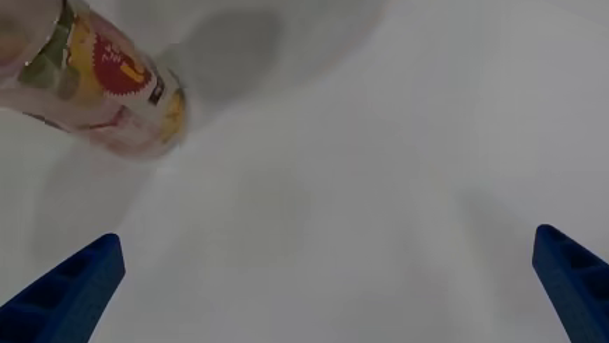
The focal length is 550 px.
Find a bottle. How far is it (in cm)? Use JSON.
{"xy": [52, 55], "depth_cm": 25.8}
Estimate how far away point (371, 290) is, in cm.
32.0
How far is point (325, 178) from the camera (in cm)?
34.9
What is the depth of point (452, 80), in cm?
35.6
